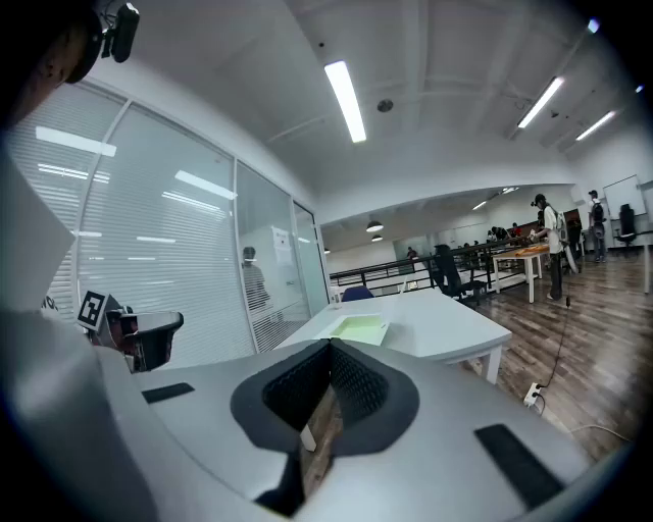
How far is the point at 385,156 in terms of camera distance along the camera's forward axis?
2745mm

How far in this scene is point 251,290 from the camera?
4.024ft

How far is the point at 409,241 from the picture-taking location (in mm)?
4561

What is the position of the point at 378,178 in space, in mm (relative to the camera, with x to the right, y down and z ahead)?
(953, -1692, 2824)

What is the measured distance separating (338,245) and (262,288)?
4.11 metres

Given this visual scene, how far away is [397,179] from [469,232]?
3.27 metres

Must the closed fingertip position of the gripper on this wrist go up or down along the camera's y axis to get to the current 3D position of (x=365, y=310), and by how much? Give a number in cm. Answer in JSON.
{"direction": "down", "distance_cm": 30.0}

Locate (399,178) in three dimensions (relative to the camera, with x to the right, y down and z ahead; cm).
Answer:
(136.4, -166.6, 270.5)

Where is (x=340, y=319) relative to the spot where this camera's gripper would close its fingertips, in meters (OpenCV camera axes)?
(0.059, 0.260, 0.707)

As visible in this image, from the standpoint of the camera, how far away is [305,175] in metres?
2.80

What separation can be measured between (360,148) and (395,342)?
3.46 metres

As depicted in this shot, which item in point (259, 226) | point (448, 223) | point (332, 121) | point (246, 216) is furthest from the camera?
point (448, 223)

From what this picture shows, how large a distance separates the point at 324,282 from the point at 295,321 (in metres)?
1.30

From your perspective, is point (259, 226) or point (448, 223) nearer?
point (259, 226)

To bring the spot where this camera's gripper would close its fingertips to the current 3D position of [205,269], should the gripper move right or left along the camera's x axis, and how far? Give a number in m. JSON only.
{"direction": "left", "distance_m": 0.837}

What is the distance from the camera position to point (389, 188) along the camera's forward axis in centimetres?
276.7

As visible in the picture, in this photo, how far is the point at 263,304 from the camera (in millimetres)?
1331

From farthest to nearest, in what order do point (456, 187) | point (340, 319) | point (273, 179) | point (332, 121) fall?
point (456, 187) > point (332, 121) > point (273, 179) > point (340, 319)

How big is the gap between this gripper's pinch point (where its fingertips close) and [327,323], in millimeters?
929

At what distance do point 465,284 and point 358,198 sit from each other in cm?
247.5

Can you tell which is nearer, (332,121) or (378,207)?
(332,121)

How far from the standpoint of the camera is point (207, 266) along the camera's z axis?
892 millimetres

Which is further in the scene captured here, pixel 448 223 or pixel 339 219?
pixel 448 223

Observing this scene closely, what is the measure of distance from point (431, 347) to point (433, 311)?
372 millimetres

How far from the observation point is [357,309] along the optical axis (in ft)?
3.80

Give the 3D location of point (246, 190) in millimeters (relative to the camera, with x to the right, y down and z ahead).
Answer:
(-829, -713, 1326)

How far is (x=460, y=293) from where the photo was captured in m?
1.98
